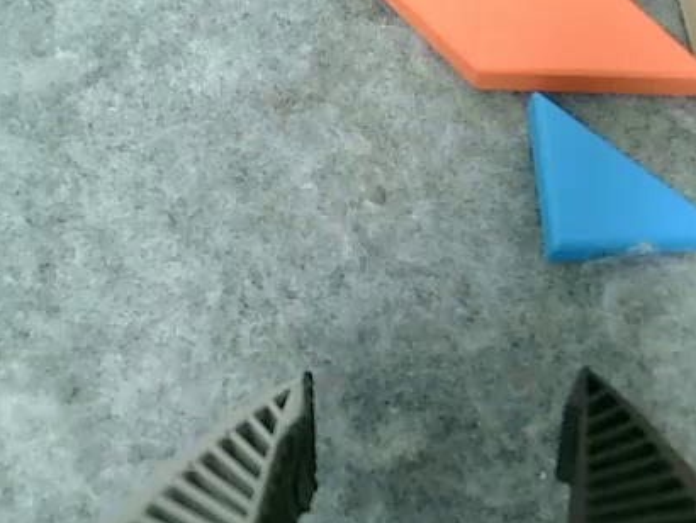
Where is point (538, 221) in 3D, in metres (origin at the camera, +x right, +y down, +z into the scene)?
(0.039, -0.008, 0.154)

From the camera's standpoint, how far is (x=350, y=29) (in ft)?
0.56

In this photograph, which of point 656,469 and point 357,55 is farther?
point 357,55

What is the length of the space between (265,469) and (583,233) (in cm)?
7.6

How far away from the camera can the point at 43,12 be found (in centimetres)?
17.7

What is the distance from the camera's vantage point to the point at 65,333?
6.16 inches

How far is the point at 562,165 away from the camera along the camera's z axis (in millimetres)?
148

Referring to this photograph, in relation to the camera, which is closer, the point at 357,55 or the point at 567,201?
the point at 567,201

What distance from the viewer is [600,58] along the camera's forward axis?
0.15 m

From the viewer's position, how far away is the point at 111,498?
14.6 centimetres

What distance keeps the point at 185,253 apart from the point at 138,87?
0.04 m

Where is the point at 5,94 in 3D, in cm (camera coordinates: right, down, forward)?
(-7.3, -3.6, 17.2)

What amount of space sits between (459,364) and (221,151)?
66 millimetres

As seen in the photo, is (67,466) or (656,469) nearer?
(656,469)

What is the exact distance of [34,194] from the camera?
0.542 ft

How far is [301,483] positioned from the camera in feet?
0.39

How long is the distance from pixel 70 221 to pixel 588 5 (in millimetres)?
115

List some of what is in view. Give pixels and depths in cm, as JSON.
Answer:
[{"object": "blue triangle", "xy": [594, 202], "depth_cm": 14.4}]
